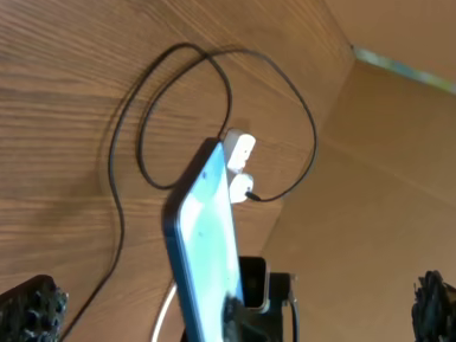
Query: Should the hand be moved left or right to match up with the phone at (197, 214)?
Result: Left.
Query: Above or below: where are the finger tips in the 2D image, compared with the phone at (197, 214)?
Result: Below.
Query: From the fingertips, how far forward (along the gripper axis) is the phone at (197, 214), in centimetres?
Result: 7.2 cm.
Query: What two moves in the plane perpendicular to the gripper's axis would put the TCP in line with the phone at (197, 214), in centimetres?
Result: Left by 2.0 cm, down by 2.5 cm.
